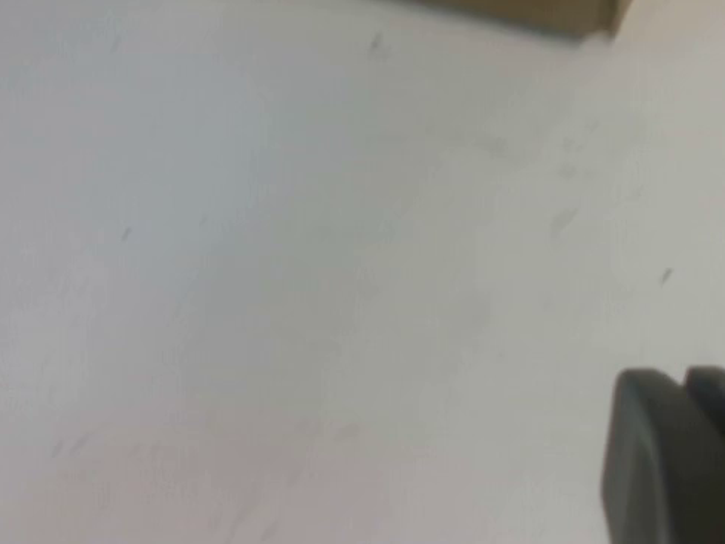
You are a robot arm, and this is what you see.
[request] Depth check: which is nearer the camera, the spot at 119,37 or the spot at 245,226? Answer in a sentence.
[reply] Comparing the spot at 119,37 with the spot at 245,226, the nearer to the camera is the spot at 245,226.
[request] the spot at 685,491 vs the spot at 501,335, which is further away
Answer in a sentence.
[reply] Of the spot at 685,491 and the spot at 501,335, the one sitting further away is the spot at 501,335.
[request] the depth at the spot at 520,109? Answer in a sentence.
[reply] The spot at 520,109 appears at a camera distance of 0.521 m.
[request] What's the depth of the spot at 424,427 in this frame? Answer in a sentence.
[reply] In this image, the depth of the spot at 424,427 is roughly 0.424 m.
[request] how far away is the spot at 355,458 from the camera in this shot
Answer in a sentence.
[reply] From the lens, the spot at 355,458 is about 0.420 m away.
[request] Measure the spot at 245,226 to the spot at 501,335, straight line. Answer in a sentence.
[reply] The vector from the spot at 245,226 to the spot at 501,335 has a length of 0.159 m.
